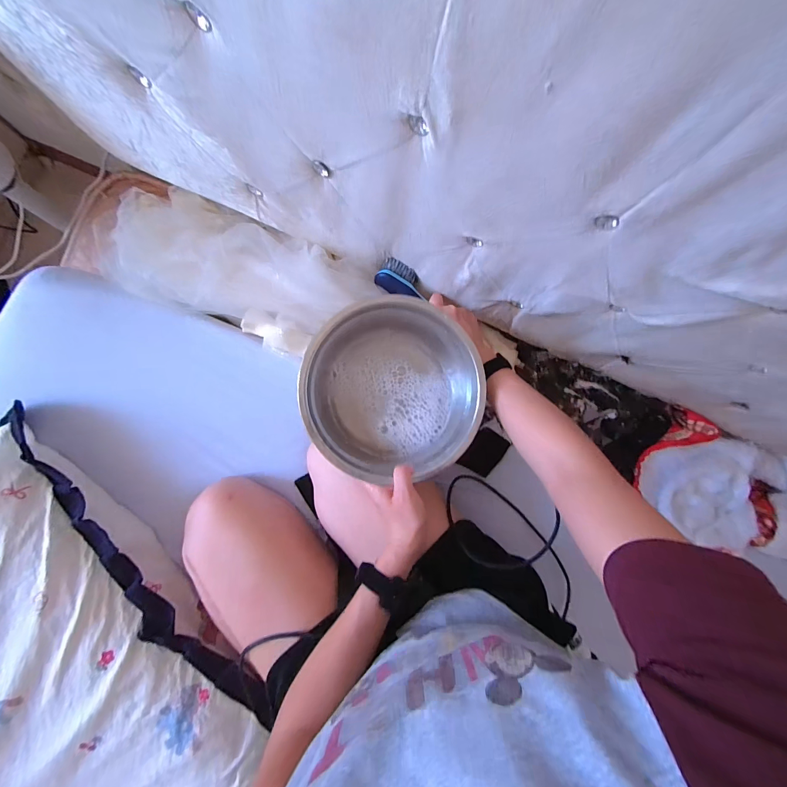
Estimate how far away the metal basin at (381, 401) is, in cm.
44.3
